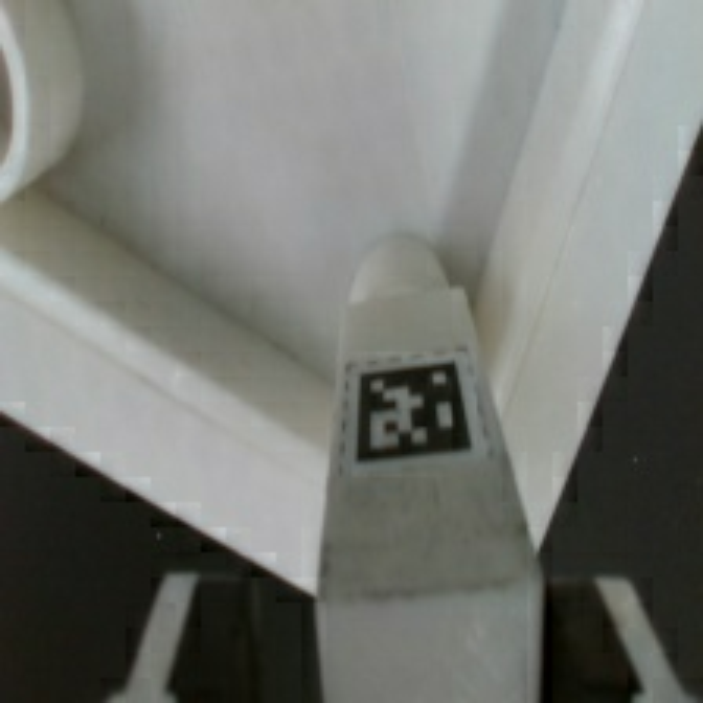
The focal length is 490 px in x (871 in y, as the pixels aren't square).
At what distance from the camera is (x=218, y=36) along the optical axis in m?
0.136

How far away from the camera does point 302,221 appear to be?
5.82 inches

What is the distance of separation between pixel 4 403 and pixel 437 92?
0.424 feet

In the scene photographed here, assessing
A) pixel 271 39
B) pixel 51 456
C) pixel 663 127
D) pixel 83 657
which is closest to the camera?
pixel 663 127

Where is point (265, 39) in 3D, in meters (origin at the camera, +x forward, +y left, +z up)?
(0.137, 0.025, 0.047)

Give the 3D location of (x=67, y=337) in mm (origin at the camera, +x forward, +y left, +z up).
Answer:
(131, 76, 1)

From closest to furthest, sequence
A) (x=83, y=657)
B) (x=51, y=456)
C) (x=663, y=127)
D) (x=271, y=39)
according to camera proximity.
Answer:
1. (x=663, y=127)
2. (x=271, y=39)
3. (x=51, y=456)
4. (x=83, y=657)

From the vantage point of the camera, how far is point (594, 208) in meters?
0.119

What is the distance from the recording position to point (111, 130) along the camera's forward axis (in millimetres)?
142

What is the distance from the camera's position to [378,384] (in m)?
0.102

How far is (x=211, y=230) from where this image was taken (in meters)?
0.149

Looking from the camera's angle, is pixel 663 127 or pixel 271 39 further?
pixel 271 39

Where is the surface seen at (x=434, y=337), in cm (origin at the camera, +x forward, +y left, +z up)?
(11.1, -1.7, 0.1)

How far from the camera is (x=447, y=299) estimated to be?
0.400 feet

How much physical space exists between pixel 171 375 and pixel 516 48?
106 mm

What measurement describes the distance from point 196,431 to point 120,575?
71mm

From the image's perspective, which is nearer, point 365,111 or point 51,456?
point 365,111

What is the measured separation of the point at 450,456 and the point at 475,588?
0.019m

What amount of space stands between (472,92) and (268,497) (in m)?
0.086

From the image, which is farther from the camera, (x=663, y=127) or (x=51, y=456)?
(x=51, y=456)

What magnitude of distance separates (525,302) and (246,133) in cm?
8.1

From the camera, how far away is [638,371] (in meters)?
0.160

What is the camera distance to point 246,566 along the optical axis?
18.0cm
